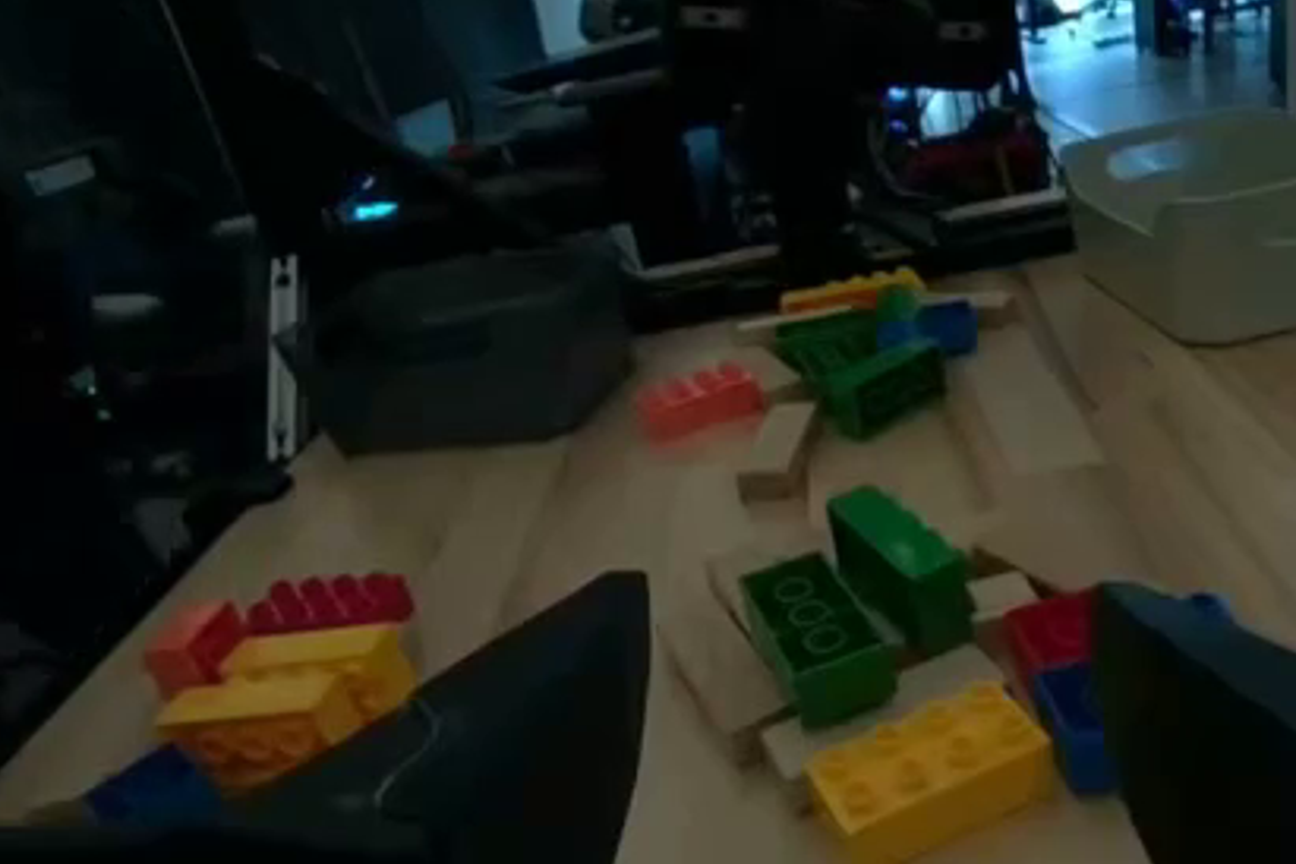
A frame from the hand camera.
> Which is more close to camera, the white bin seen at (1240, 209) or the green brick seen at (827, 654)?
the green brick
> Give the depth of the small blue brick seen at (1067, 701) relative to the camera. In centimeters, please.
29.4cm
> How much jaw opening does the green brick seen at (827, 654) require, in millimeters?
34mm
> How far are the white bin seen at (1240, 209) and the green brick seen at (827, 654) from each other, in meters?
0.336m
